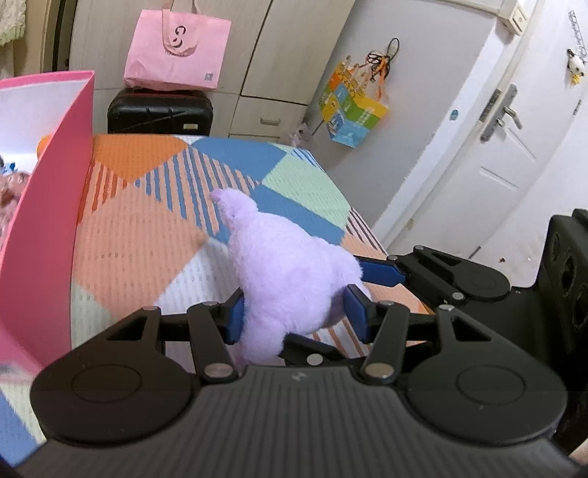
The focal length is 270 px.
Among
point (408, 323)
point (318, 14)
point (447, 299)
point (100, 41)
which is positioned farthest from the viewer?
point (318, 14)

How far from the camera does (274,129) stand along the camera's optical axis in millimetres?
1226

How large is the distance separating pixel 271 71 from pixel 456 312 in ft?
3.726

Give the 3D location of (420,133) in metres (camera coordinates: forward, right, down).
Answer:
(0.717, 0.361, -0.274)

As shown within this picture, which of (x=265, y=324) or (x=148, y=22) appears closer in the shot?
(x=265, y=324)

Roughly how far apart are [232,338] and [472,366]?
8.9cm

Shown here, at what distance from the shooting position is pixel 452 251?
48.52 inches

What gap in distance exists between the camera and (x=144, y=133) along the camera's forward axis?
0.723 meters

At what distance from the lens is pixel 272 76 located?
3.322 ft

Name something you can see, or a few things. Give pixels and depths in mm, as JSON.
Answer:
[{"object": "purple plush toy", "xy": [290, 272], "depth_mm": 138}, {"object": "patchwork bed cover", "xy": [147, 228], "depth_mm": 237}, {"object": "hanging colourful bag", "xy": [353, 110], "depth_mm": 801}, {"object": "white door", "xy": [496, 166], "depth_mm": 824}]

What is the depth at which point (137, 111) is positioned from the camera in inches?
26.42

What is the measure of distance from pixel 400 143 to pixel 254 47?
653 millimetres

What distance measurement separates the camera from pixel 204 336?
3.06 inches

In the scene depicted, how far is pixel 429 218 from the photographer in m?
0.922

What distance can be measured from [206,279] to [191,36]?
829 mm

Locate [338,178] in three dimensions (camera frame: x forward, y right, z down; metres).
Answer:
(1.065, 0.162, -0.192)

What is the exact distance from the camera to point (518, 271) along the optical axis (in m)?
1.162

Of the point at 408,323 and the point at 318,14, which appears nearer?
the point at 408,323
